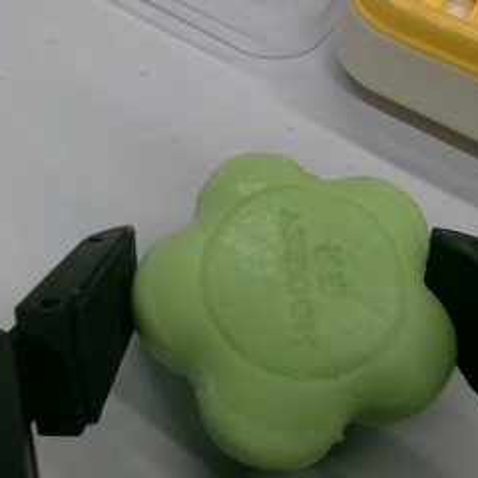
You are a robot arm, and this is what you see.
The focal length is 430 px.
[request] Let's figure out how wide the green flower-shaped soap bar at (299,319) is. Answer in centimeters.
[reply] roughly 5.6 cm
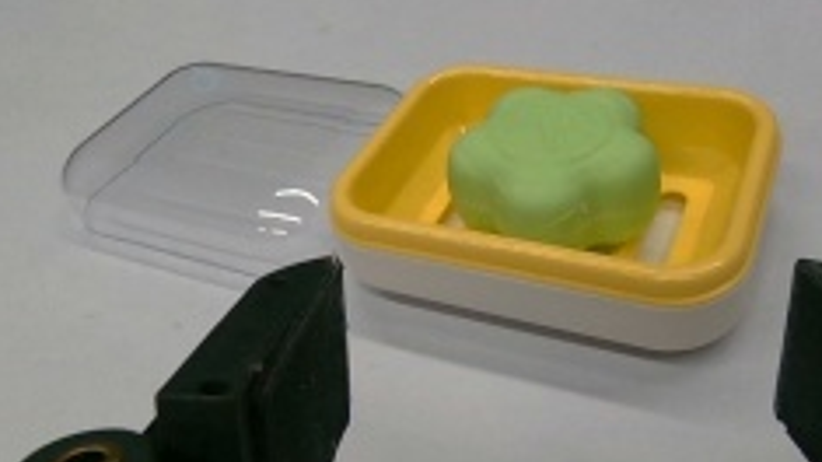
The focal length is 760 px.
[request] Let's figure out how wide the green flower-shaped soap at (554,159) is. Answer in centimeters.
[reply] roughly 6.3 cm
